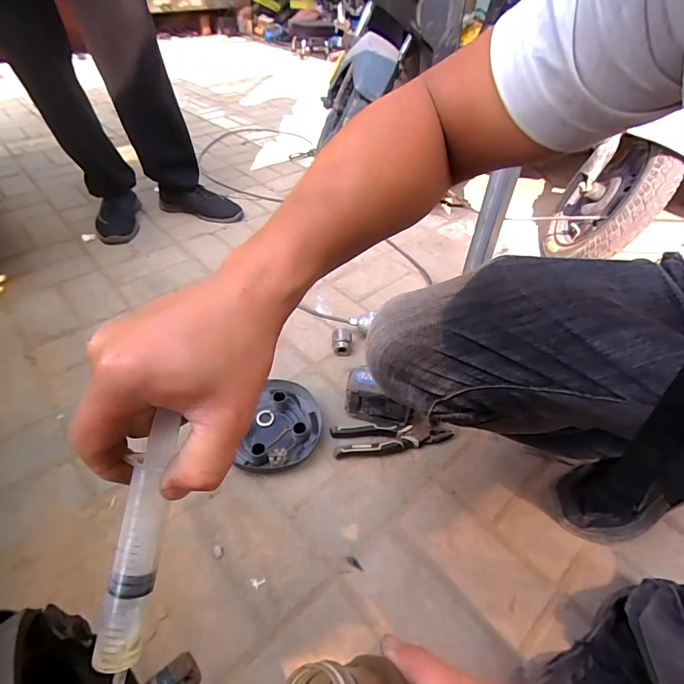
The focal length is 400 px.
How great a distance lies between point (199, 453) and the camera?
0.181 metres

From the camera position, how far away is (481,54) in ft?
0.871

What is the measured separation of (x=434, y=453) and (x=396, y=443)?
64 mm

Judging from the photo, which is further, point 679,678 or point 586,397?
point 586,397

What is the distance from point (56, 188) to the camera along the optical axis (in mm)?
1304

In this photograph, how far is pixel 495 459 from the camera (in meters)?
0.618

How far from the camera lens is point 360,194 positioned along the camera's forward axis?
256mm

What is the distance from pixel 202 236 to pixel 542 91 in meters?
0.996

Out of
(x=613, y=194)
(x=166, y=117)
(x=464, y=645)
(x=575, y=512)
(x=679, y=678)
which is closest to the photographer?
(x=679, y=678)

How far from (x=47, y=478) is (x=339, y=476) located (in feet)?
1.375

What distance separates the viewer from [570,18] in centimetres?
21.2

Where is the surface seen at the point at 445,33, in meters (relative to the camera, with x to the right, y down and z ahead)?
(0.284, -0.851, 1.098)

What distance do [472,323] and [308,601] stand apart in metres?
0.387

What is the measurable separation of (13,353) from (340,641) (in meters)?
0.760

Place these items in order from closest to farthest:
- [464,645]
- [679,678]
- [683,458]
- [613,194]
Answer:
[679,678]
[683,458]
[464,645]
[613,194]

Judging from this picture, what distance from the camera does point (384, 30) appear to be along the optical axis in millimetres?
1120

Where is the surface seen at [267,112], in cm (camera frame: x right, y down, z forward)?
(-33.9, -103.9, 180.5)

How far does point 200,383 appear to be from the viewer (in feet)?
0.592

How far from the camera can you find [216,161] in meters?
1.453

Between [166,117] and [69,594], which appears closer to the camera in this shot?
[69,594]

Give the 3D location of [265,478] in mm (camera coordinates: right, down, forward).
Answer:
(-114, 203, 593)

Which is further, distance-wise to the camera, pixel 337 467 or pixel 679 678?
pixel 337 467

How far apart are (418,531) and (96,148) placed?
1.100 m
